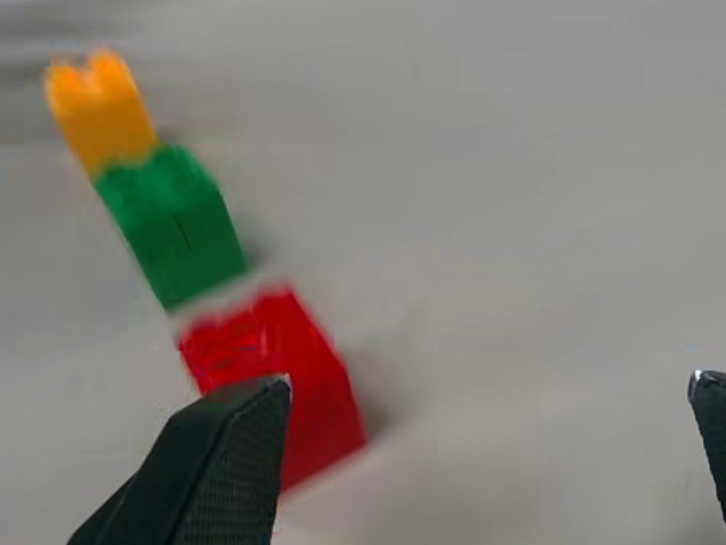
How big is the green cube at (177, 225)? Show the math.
True size ~ 4.1 cm
Edge pixels: (143, 163), (212, 286)
Size in pixels = sqrt((212 - 143)**2 + (286 - 163)**2) = 141 px
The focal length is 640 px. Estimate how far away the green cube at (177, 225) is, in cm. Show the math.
Depth = focal length * true size / size in pixels = 640 * 4.1 / 141 = 18.6 cm
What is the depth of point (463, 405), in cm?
16.5
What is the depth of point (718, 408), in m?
0.093
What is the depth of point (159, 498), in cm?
6.4
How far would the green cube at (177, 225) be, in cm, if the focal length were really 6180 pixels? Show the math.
Depth = focal length * true size / size in pixels = 6180 * 4.1 / 141 = 179.7 cm
